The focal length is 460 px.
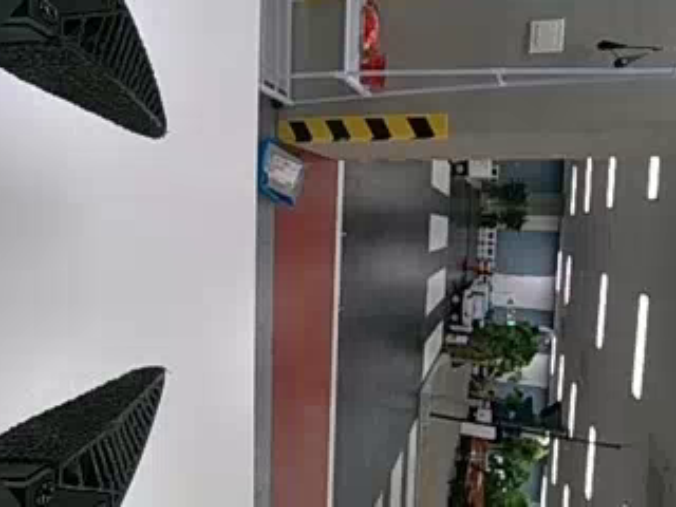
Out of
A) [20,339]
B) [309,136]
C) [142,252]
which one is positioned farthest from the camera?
[309,136]

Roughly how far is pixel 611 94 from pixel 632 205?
18.566ft

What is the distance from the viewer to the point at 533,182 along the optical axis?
1177.8 cm

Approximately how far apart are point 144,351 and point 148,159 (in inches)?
5.87

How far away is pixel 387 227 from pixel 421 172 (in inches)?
67.80

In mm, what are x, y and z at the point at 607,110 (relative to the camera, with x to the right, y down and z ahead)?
(1007, -533, 1676)

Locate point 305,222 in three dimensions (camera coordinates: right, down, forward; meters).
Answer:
(-0.190, -0.179, 2.686)

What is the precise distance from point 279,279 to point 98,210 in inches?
84.45

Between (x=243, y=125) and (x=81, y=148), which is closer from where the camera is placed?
(x=81, y=148)

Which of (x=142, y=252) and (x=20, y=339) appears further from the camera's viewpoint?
(x=142, y=252)

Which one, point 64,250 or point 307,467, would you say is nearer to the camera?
point 64,250

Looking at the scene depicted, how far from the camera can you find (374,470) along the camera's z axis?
14.507ft

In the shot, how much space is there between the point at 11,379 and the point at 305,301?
250.8cm

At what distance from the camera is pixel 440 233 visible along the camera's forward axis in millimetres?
7597

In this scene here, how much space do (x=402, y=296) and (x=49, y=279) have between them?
4.966 meters

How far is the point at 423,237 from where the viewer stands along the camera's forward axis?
6.147 m

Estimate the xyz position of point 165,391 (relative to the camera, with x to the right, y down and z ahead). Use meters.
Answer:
(-0.143, 0.115, 0.383)

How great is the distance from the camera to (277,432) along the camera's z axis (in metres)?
2.526

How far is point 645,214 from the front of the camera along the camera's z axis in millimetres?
5780

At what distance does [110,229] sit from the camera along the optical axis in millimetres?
323

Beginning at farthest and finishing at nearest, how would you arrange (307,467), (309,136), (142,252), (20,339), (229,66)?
(307,467) → (309,136) → (229,66) → (142,252) → (20,339)

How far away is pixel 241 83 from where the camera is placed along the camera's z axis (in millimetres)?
449

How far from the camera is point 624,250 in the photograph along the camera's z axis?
21.800 feet
